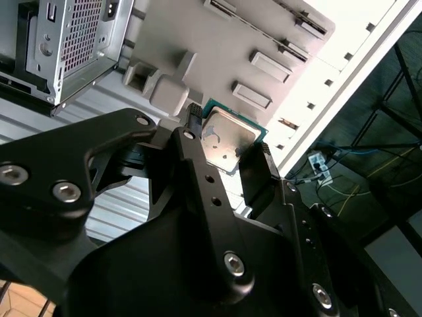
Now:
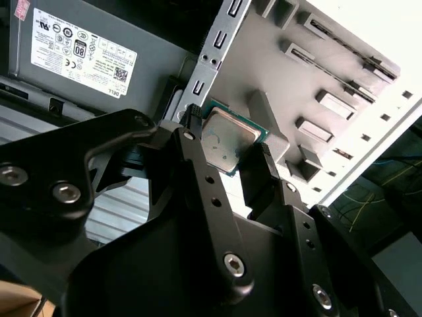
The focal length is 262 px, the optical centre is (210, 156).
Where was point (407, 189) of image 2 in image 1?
[393, 180]
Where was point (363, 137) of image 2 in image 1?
[309, 105]
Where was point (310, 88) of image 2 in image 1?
[242, 48]
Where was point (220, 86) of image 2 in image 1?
[146, 47]
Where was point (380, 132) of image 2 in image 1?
[324, 99]
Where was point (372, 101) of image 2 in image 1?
[305, 59]
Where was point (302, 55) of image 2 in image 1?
[222, 6]
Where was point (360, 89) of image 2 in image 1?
[290, 46]
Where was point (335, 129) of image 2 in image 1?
[273, 94]
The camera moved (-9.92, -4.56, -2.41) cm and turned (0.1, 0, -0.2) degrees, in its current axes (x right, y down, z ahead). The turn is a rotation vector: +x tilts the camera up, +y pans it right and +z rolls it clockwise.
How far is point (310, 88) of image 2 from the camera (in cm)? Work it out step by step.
Match in image 1: (242, 48)
Lens distortion: small
With the camera's turn undone = (242, 48) rotated by (-0.1, 0, 0.2) degrees = (242, 49)
Parallax in x = 242 − 310 = -68 px
Pixels from centre = 242 − 210 = 32 px
Depth = (focal length × move right − pixels from centre × move ahead) ÷ parallax = (262 × (-9.92) − 32 × (-2.41)) ÷ (-68) = (-2599.04 − (-77.12)) ÷ (-68) = -2521.92 ÷ (-68) = 37.1 cm
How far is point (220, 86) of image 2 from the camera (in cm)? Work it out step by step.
Match in image 1: (146, 47)
Lens distortion: small
With the camera's turn undone = (146, 47) rotated by (-0.1, 0, 0.2) degrees = (146, 47)
Parallax in x = 146 − 220 = -74 px
Pixels from centre = 146 − 210 = -64 px
Depth = (focal length × move right − pixels from centre × move ahead) ÷ parallax = (262 × (-9.92) − (-64) × (-2.41)) ÷ (-74) = (-2599.04 − 154.24) ÷ (-74) = -2753.28 ÷ (-74) = 37.2 cm
